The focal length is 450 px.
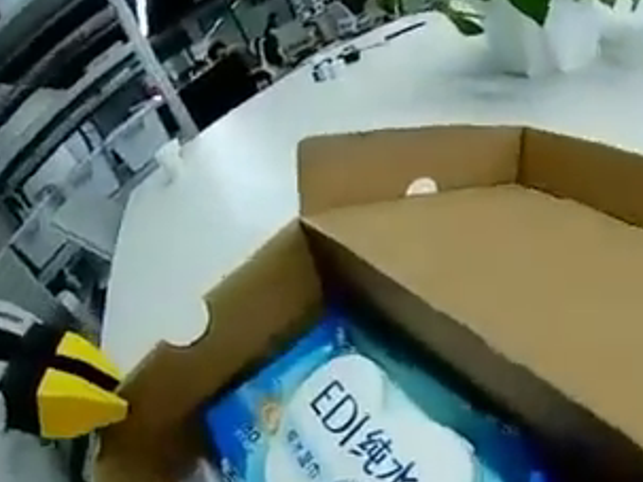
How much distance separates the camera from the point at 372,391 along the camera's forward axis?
177 mm

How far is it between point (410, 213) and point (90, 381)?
18.4cm

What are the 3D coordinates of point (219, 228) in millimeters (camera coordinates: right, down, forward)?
(-134, -20, 576)

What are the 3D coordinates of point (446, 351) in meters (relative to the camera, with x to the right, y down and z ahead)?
(0.040, 0.035, 0.137)

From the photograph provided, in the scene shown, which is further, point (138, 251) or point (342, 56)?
point (342, 56)

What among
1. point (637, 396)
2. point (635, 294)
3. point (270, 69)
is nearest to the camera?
point (637, 396)

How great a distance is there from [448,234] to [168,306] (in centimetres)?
37.9

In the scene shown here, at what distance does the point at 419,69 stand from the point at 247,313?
64.1cm

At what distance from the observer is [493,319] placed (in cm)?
11.6

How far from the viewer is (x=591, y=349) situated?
3.82 inches

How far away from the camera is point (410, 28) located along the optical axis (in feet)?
3.880

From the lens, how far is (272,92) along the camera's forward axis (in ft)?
4.405

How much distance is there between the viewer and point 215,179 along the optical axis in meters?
0.807

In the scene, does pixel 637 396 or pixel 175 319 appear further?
pixel 175 319

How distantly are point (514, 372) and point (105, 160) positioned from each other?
2.335 metres

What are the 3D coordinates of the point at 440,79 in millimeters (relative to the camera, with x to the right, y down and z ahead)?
(159, -246, 624)

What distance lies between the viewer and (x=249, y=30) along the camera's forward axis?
19.925 feet

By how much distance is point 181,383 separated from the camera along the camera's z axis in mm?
214

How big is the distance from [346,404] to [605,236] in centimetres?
14.3

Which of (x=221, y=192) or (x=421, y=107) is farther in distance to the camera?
(x=221, y=192)

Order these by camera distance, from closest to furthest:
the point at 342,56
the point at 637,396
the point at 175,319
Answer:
1. the point at 637,396
2. the point at 175,319
3. the point at 342,56

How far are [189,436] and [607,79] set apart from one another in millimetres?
505

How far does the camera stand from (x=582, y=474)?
8.9 cm
